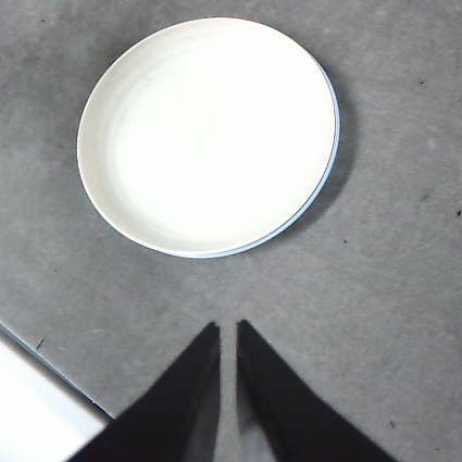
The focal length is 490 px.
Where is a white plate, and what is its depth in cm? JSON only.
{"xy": [209, 135], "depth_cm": 40.6}
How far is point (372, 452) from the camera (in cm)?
7.0
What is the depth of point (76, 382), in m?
0.38
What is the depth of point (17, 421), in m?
0.38
